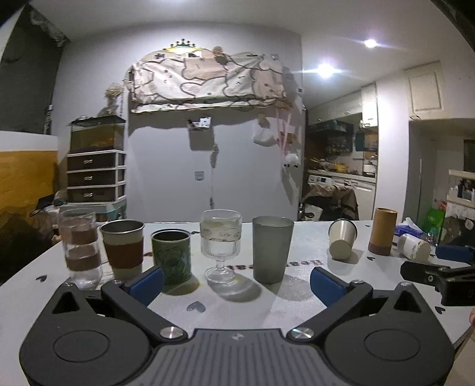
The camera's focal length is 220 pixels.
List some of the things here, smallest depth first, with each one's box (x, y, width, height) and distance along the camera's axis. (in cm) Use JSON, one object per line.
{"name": "clear glass tumbler", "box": [58, 209, 44, 81], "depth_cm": 30.1}
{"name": "white and brown cup", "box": [101, 219, 43, 61], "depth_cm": 32.0}
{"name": "green metal mug", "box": [151, 229, 40, 56], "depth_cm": 35.2}
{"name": "clear glass tumbler", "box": [200, 210, 42, 74], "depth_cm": 35.6}
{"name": "gray frosted cup", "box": [252, 216, 42, 68], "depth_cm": 36.1}
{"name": "cream metal cup", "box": [328, 219, 29, 41], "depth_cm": 48.6}
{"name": "brown bamboo cup", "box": [368, 208, 29, 48], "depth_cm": 48.9}
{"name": "purple tissue pack", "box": [394, 225, 30, 13], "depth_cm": 53.3}
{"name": "glass fish tank", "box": [69, 115, 57, 39], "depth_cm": 97.4}
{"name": "brown drawer cabinet", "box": [68, 169, 57, 18], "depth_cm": 98.9}
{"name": "brown drawer cabinet", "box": [68, 184, 57, 19], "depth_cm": 102.1}

